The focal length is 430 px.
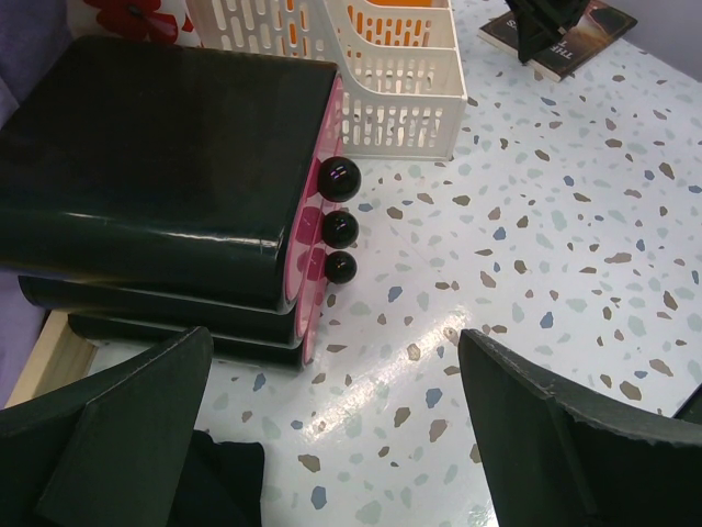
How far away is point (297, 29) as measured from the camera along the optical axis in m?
0.371

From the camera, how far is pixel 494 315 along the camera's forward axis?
0.404 metres

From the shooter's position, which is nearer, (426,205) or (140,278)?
(140,278)

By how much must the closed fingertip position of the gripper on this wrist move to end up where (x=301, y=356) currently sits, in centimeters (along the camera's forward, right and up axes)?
(17.7, -3.5, -4.3)

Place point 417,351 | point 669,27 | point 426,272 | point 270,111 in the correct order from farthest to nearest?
point 669,27 > point 426,272 > point 417,351 > point 270,111

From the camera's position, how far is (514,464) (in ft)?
0.322

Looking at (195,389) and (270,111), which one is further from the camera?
(270,111)

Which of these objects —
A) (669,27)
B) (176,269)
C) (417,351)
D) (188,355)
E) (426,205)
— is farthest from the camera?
(669,27)

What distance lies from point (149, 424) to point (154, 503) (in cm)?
2.1

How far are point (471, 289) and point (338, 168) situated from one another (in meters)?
0.205

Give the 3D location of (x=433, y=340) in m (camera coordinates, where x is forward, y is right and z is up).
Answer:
(0.389, 0.069, -0.067)

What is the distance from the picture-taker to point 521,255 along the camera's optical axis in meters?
0.439

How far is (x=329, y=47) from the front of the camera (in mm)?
386

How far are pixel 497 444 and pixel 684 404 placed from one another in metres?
0.363

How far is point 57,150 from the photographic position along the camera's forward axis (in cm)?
25.0

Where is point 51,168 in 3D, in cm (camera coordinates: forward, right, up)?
(24.4, -17.7, 5.7)

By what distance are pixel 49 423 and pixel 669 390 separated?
17.69 inches

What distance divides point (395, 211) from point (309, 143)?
0.214 m

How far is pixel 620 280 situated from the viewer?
426 millimetres

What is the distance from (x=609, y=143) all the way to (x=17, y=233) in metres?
0.593

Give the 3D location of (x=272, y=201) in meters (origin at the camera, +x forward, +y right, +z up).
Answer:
(0.237, -0.047, 0.036)

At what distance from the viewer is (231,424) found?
0.349m

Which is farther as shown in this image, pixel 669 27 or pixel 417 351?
pixel 669 27

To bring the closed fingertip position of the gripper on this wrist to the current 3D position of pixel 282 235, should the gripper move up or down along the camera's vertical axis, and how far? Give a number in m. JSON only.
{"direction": "up", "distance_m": 0.041}

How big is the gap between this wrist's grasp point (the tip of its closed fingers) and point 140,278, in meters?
0.143

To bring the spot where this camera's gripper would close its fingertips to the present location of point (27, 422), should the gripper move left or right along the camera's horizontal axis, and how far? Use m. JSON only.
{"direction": "left", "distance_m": 0.047}

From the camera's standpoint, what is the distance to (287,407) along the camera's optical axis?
356mm
